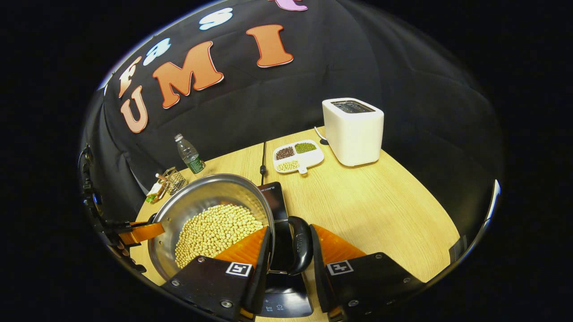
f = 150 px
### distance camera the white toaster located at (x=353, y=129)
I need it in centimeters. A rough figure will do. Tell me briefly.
I'd say 27 cm.

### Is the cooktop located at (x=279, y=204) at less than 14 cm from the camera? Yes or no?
no

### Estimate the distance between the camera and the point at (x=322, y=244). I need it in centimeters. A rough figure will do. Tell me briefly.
Roughly 10 cm from the viewpoint.

